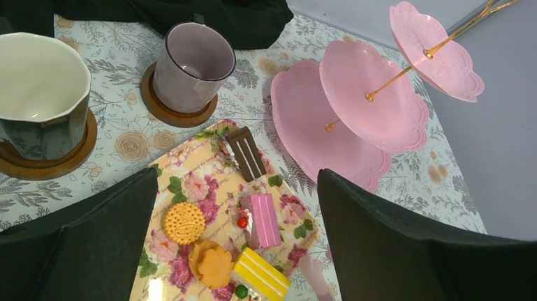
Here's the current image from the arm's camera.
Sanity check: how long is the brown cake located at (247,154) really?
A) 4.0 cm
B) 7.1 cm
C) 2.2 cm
B) 7.1 cm
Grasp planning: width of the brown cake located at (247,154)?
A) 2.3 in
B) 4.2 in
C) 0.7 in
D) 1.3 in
D) 1.3 in
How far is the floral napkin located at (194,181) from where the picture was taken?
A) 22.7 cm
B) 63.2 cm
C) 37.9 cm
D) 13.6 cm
C) 37.9 cm
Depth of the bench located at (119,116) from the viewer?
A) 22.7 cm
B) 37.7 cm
B) 37.7 cm
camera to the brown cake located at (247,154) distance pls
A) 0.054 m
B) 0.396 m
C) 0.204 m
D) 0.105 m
B) 0.396 m
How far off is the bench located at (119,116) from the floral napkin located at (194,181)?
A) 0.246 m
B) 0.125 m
B) 0.125 m
